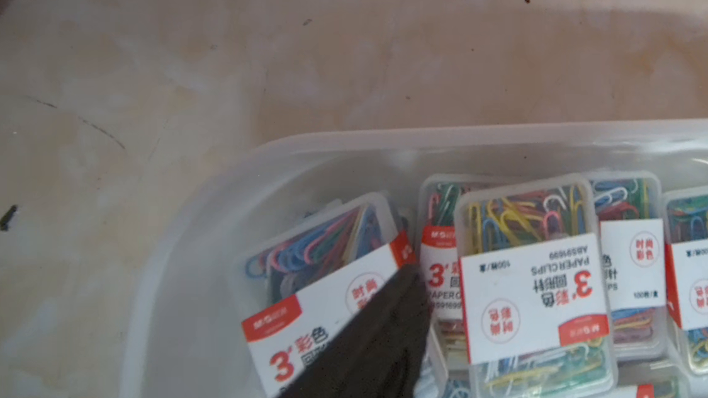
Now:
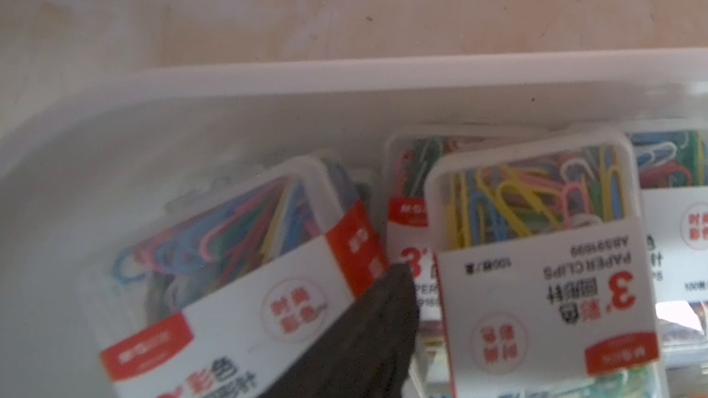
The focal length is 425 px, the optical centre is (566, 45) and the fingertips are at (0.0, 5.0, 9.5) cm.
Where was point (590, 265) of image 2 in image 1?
[562, 265]
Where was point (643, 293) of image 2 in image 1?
[598, 286]
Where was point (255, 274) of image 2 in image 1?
[341, 271]
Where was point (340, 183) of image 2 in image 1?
[394, 213]
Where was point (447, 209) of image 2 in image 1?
[467, 230]
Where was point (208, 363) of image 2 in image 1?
[309, 331]
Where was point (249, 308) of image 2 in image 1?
[338, 293]
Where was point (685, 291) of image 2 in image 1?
[634, 298]
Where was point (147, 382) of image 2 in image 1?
[270, 343]
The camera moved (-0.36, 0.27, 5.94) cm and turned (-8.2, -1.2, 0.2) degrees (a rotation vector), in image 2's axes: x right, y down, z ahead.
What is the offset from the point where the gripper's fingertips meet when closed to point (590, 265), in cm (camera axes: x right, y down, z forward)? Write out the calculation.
Same point in image 1: (562, 265)
Lens distortion: small, but non-square pixels can throw off triangulation
Depth by eye ≈ 10.0 cm
Right of the camera ≈ 0.6 cm
Down from the camera ≈ 4.8 cm
From the fingertips = (right, down, depth) - fingertips = (0.6, 4.8, 10.0) - (0.0, 5.0, 9.5) = (0.6, -0.2, 0.5) cm
Between the fingers? maybe
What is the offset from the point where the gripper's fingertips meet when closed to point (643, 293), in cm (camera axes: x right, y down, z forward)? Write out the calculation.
Same point in image 1: (598, 286)
Lens distortion: small
Without the rotation = (598, 286) rotated by (8.2, 1.2, -0.2) degrees = (605, 211)
Shift in y = 211 - 293 = -82 px
Pixels from centre = 211 - 45 = 166 px
Depth = (focal length × move down - pixels from centre × move ahead) / shift = (425 × 0.27 - 166 × 5.94) / (-82) = (114.75 - 986.04) / (-82) = -871.29 / (-82) = 10.6 cm
Right of the camera ≈ 1.9 cm
Down from the camera ≈ 5.8 cm
From the fingertips = (right, down, depth) - fingertips = (1.9, 5.8, 10.6) - (0.0, 5.0, 9.5) = (1.9, 0.8, 1.1) cm
Between the fingers? maybe
